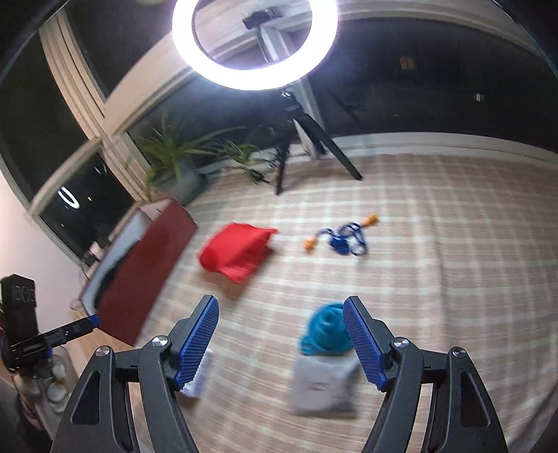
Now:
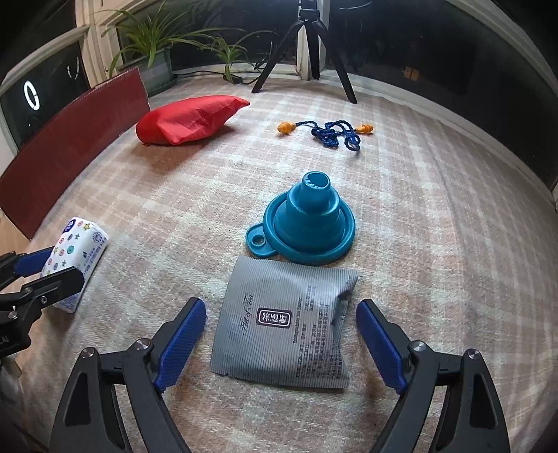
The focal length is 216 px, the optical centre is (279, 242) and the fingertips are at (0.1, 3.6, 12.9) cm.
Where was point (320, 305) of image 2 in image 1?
[341, 378]
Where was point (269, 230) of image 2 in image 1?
[310, 339]
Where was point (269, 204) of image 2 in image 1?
[308, 319]
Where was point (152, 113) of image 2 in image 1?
[209, 253]
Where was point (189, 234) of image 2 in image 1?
[265, 345]
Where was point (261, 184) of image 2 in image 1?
[301, 303]
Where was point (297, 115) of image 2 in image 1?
[316, 219]
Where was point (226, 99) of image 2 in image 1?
[260, 235]
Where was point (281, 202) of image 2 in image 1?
[315, 319]
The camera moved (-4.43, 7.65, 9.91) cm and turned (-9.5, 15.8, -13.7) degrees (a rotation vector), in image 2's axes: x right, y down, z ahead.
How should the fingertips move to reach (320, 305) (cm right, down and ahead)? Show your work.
In image 1: (341, 378)
Lens distortion: too large to triangulate
Estimated depth ≈ 10.5 cm
Right of the camera ≈ 2.1 cm
Down from the camera ≈ 3.2 cm
Offset = (right, down, depth) − fingertips = (2.1, 3.2, 10.5) − (0.1, 3.6, 12.9) = (2.0, -0.4, -2.4) cm
If I closed now, would that point be between the fingertips? maybe
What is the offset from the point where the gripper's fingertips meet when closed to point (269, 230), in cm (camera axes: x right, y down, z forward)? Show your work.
In image 1: (310, 339)
Lens distortion: too large to triangulate
Estimated depth ≈ 13.7 cm
Right of the camera = (x − centre x) × depth / focal length = (269 − 279) × 13.7 / 216 = -0.6 cm
Down from the camera = (y − centre y) × depth / focal length = (230 − 242) × 13.7 / 216 = -0.8 cm
Offset = (right, down, depth) − fingertips = (-0.6, -0.8, 13.7) − (0.1, 3.6, 12.9) = (-0.7, -4.4, 0.8) cm
If I closed now, would that point be between the fingertips? no
